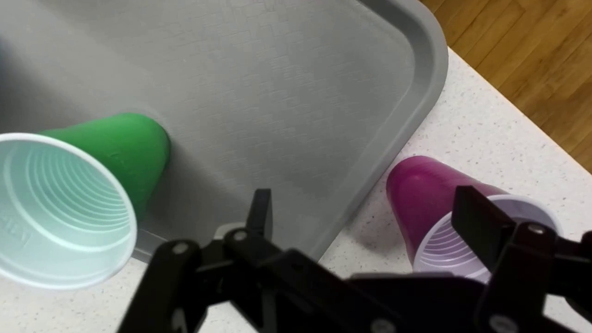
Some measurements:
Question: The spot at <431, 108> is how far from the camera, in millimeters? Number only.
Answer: 273

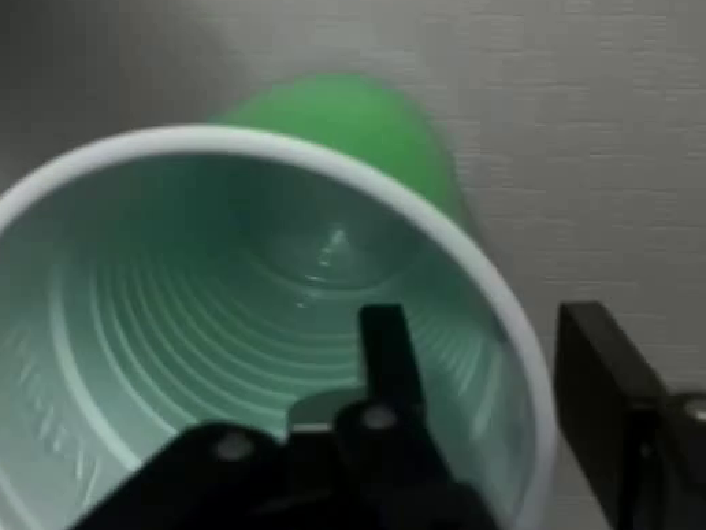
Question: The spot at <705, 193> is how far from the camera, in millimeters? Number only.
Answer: 247

